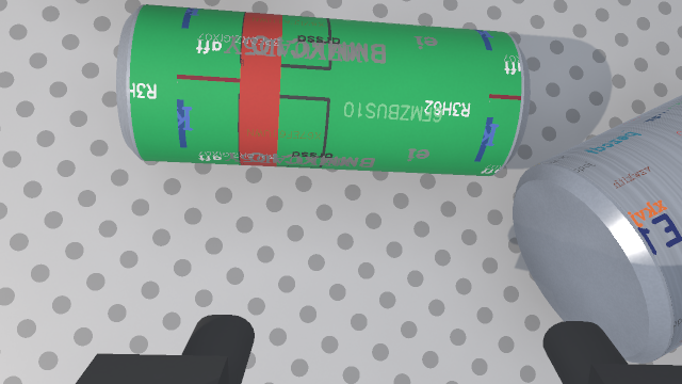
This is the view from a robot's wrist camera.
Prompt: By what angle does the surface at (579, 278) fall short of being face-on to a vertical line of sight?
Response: 90 degrees.

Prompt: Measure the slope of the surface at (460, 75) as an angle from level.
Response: 0 degrees.

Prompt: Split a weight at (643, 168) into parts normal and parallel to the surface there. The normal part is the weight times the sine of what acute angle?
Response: 54 degrees.

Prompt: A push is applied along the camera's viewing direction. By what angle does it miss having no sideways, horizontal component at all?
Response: 12 degrees.

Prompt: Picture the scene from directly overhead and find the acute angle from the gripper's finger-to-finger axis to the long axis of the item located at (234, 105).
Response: 0 degrees.

